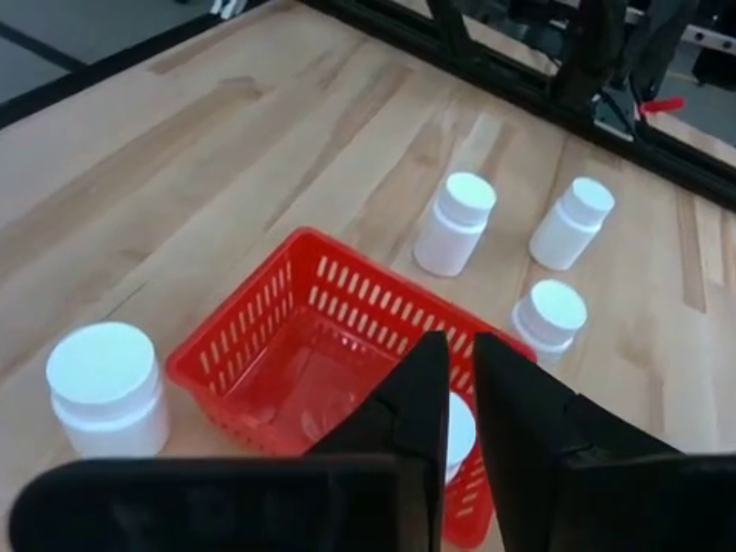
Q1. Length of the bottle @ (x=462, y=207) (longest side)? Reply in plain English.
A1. That's around 7.7 cm.

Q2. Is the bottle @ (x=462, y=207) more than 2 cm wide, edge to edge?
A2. Yes

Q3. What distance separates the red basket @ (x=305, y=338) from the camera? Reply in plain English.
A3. Roughly 30.1 cm.

